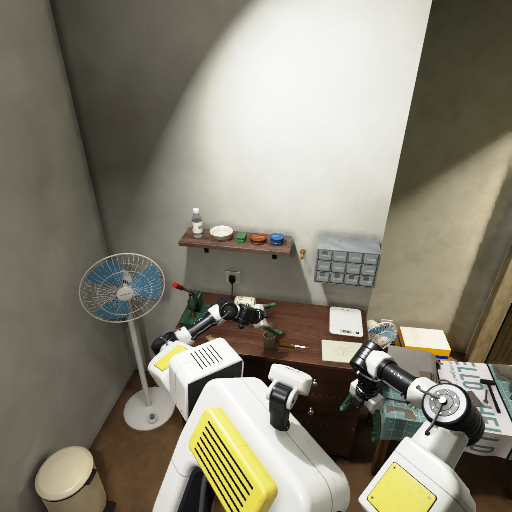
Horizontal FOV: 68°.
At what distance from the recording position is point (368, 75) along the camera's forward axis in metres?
1.519

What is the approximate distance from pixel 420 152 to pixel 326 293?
100.1cm

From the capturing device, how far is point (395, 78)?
1.508m

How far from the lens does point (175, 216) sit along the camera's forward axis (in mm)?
2014

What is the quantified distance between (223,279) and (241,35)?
4.023ft

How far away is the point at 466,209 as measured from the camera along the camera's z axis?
91.64 inches

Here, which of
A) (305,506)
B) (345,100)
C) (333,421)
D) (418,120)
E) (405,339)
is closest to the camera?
(305,506)

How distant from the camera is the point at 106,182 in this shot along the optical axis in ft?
6.494

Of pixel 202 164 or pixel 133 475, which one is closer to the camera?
pixel 202 164

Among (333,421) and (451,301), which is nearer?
(333,421)

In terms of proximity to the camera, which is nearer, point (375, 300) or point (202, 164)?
point (202, 164)

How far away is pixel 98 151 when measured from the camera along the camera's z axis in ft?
6.219

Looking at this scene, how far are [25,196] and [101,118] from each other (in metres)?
0.529

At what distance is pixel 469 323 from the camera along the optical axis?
2.751 meters

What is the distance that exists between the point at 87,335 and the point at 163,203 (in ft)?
2.807

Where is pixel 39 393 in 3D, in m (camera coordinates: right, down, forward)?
(-1.007, 0.640, 1.747)

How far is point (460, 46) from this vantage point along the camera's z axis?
190.9 centimetres

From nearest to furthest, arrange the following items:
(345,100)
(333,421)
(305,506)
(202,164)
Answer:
(305,506) → (345,100) → (202,164) → (333,421)

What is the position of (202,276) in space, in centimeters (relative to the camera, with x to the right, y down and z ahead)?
(-31.2, 12.0, 219.1)

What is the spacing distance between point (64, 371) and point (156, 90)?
1.454 metres

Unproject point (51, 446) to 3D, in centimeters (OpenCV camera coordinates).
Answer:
(-101.9, 94.9, 187.1)

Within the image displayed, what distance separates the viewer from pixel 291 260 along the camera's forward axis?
79.95 inches

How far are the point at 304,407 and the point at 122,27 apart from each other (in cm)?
197.1
